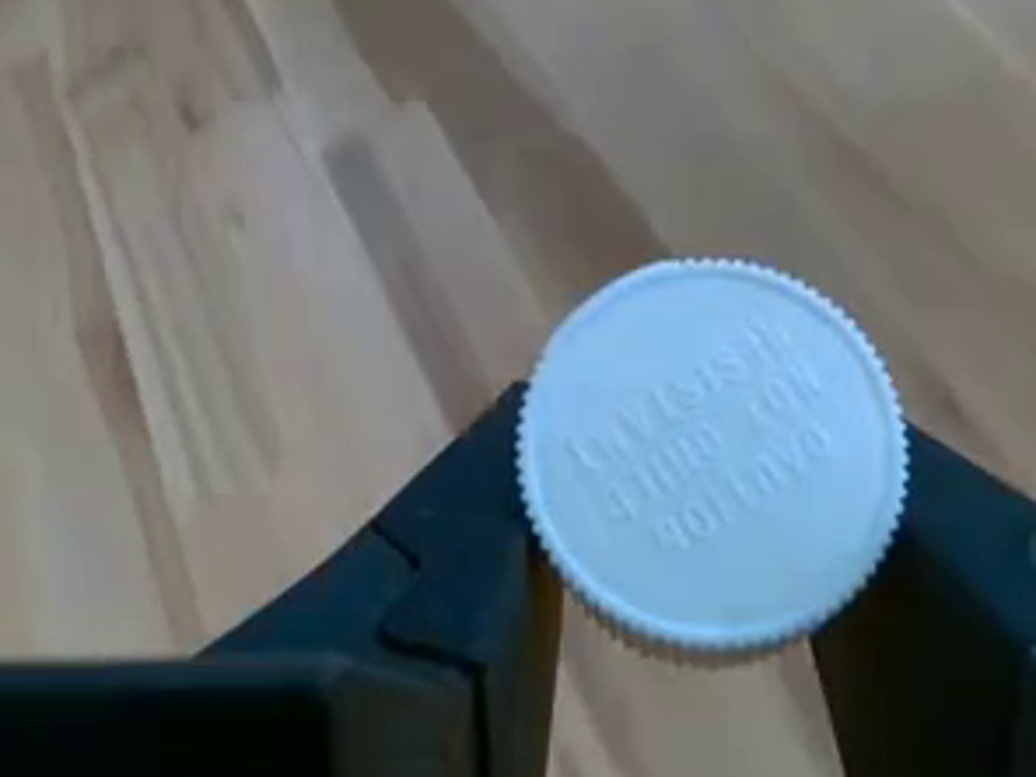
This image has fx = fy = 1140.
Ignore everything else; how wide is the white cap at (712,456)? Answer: 3 cm.
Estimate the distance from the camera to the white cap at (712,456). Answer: 8 cm.
